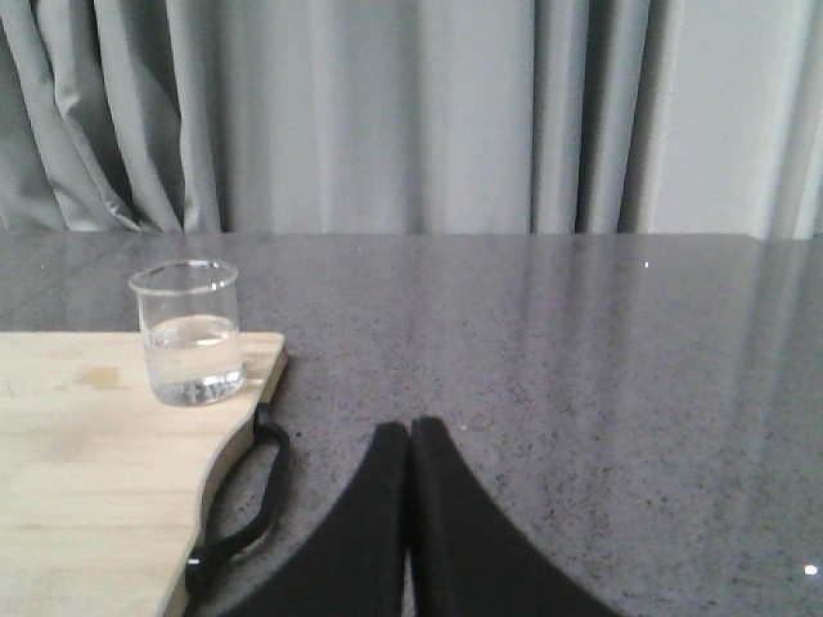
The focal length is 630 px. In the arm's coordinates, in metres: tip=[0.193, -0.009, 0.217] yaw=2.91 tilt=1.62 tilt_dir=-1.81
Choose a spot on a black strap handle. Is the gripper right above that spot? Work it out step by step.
Black strap handle: at (207, 558)
Going straight down, the gripper lands: below the image
Offset right in the image ≈ -0.075 m
Offset up in the image ≈ 0.077 m
Image right, in the arm's axes = (cos(yaw), sin(yaw)) = (cos(2.91), sin(2.91)) = (-0.973, 0.230)
Image up, in the arm's axes = (-sin(yaw), cos(yaw)) = (-0.230, -0.973)
Move = offset right × image right + offset up × image up = -0.075 × (-0.973, 0.230) + 0.077 × (-0.230, -0.973) = (0.055, -0.092) m
New position = tip + move = (0.193, -0.009) + (0.055, -0.092) = (0.248, -0.101) m
Length of the move = √(0.055² + (-0.092)²) = 0.107 m
Lined up (within 0.02 m)? 0.107 ≥ 0.02, so no
